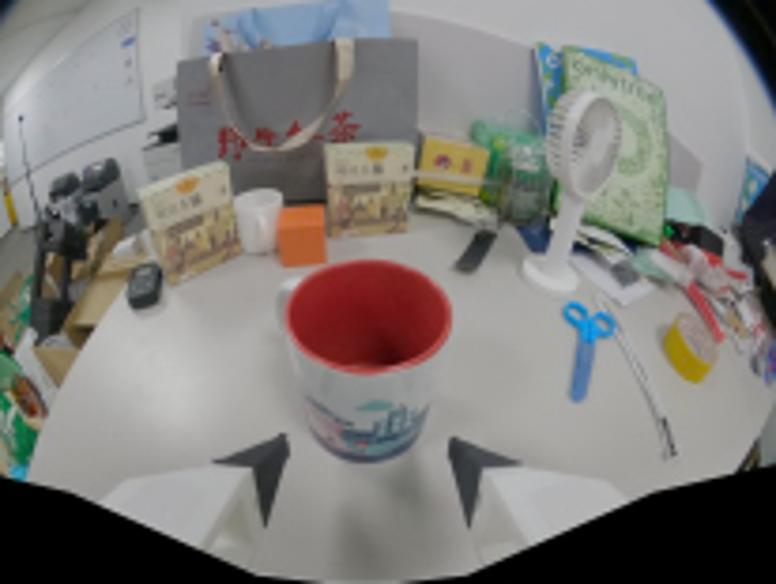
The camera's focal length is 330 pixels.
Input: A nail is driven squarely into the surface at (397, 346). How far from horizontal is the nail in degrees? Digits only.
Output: 2
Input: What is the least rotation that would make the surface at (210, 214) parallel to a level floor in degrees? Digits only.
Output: 89
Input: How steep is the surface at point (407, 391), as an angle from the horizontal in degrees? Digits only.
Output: 90
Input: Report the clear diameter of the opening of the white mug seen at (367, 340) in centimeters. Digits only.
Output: 7
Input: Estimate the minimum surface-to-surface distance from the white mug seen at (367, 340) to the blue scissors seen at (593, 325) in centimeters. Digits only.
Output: 12
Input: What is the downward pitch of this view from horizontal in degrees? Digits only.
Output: 39
